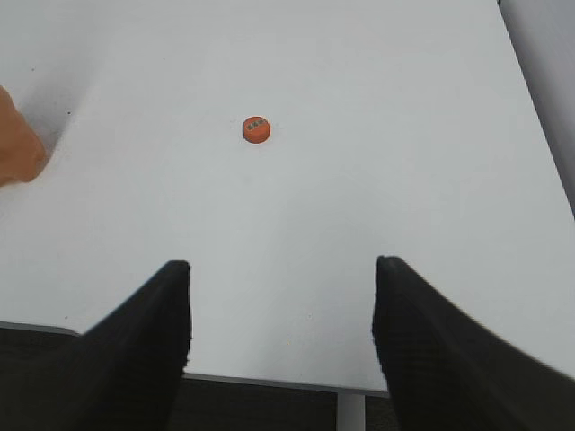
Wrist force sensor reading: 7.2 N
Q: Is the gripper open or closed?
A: Open
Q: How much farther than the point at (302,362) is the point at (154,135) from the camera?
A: 13.2 centimetres.
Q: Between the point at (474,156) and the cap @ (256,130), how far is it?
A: 23.2 centimetres.
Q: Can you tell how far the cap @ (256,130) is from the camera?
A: 45.9 centimetres.
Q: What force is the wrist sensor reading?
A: 7.2 N
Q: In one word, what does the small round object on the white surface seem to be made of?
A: Plastic
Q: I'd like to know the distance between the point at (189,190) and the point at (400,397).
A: 35.5 centimetres.
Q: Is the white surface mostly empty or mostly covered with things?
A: Mostly empty
